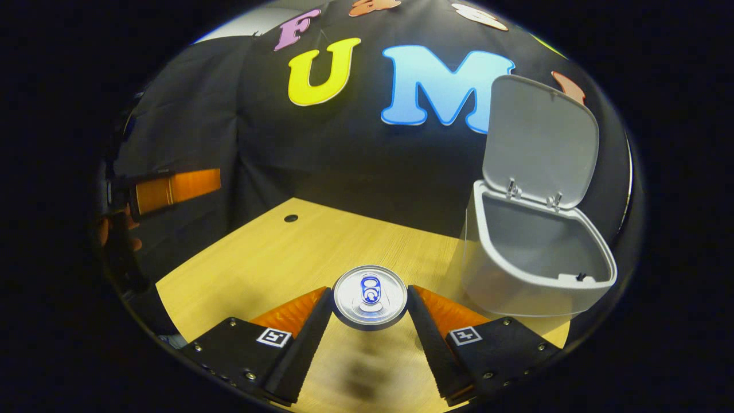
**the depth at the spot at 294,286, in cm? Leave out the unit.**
37.0

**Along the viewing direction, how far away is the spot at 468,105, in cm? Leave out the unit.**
30.4

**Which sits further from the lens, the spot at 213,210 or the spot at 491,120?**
spot at 213,210

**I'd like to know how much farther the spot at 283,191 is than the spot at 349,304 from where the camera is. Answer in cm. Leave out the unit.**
58.5

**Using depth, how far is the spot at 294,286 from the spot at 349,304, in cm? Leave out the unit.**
32.0

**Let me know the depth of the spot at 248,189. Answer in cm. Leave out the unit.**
67.5

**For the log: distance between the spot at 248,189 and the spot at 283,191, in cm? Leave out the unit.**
17.4

